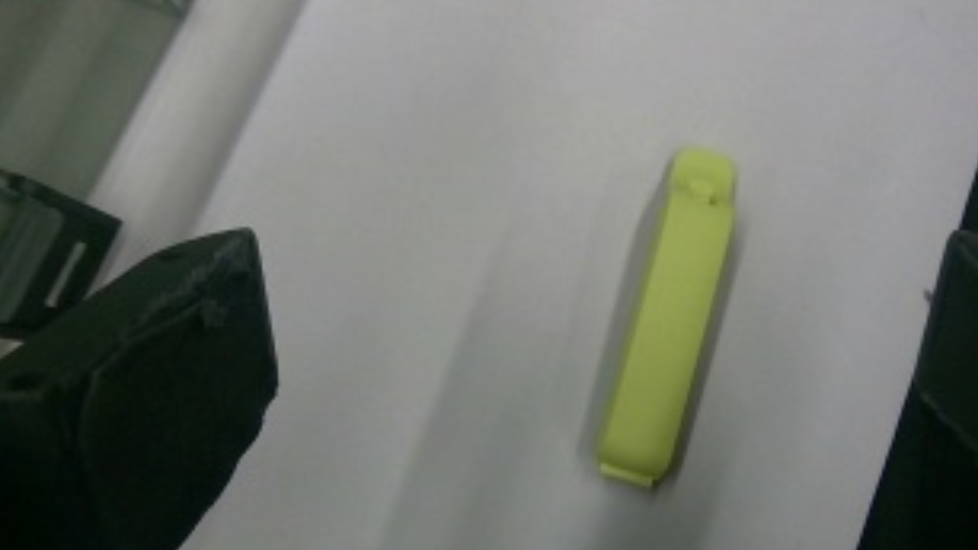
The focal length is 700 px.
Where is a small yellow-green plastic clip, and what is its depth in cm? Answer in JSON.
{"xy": [666, 321], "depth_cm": 13.1}
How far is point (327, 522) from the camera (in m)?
0.132
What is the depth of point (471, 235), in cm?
14.2
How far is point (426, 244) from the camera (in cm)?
14.2
